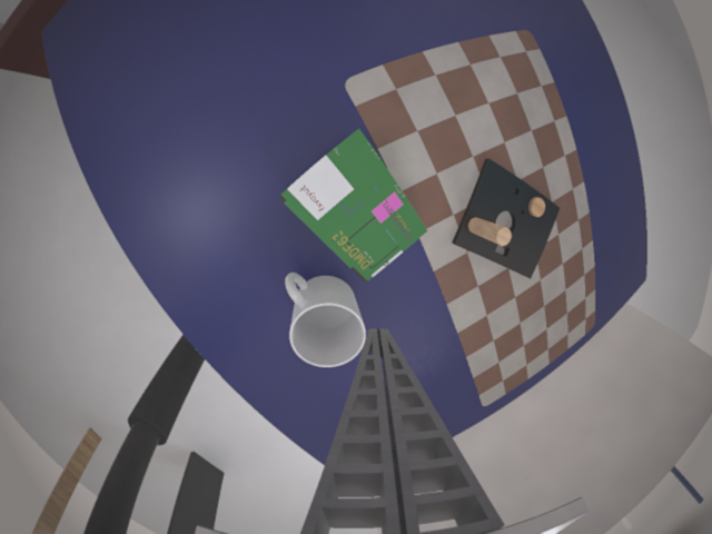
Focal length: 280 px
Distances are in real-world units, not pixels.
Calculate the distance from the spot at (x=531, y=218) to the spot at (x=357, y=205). Roughly 25.3 cm.
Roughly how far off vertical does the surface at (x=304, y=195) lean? Roughly 71 deg.
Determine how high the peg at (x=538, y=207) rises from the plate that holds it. Roughly 0.6 cm.
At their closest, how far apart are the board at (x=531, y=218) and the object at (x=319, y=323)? Roughly 14.2 cm.
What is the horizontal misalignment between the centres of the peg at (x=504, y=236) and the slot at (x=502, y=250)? Roughly 6.1 cm.
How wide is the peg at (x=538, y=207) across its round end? Roughly 2.8 cm.
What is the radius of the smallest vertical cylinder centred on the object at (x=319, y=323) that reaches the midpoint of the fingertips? Roughly 8.0 cm.
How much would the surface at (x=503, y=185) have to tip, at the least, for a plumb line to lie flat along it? Roughly 90 deg.
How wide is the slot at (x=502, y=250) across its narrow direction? Roughly 1.3 cm.
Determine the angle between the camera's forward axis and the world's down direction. Roughly 20 deg.
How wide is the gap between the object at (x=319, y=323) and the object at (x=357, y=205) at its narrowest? Roughly 1.8 cm.
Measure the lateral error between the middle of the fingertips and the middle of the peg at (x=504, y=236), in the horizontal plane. Roughly 16.7 cm.
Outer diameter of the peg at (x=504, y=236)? Roughly 2.0 cm.
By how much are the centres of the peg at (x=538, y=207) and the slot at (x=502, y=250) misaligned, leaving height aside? Roughly 8.3 cm.
